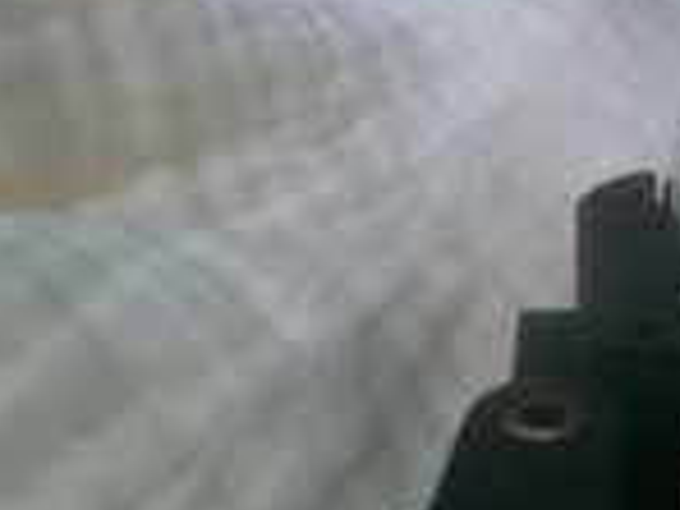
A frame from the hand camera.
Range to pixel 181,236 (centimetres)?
About 14.5 centimetres.
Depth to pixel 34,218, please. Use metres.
The camera is 0.145 metres from pixel 34,218.
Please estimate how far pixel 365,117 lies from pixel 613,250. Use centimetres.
Close to 7.1 centimetres.
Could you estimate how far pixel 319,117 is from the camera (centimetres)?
It's 15.4 centimetres away.
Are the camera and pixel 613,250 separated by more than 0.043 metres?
Yes
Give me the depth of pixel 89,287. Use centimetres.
Around 14.1 centimetres.
